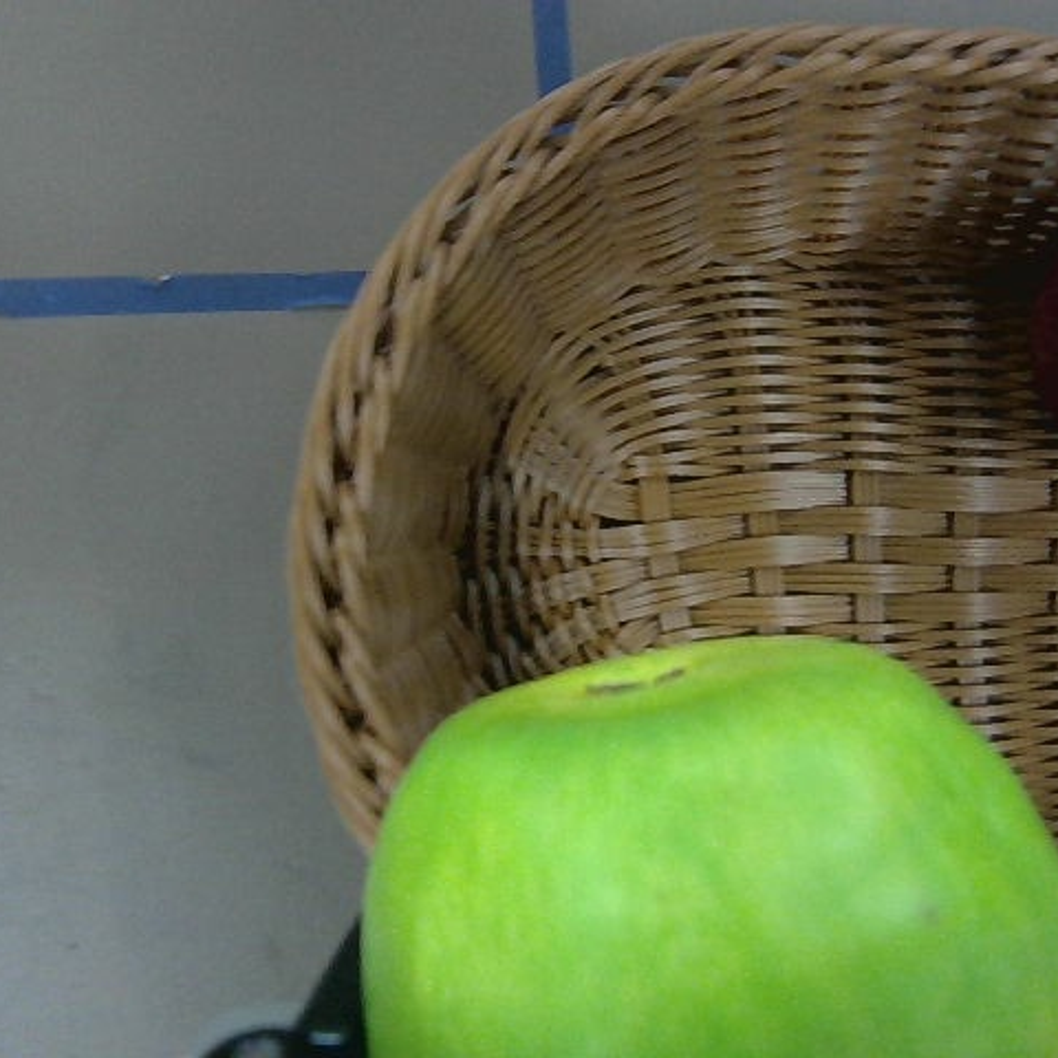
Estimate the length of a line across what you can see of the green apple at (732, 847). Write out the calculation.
Real size ≈ 9.0 cm
Opposite edges: (378, 847), (1056, 847)
Apparent size = 1056 - 378 = 678 px
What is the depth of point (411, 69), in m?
0.277
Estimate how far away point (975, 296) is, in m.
0.309
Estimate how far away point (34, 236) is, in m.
0.259
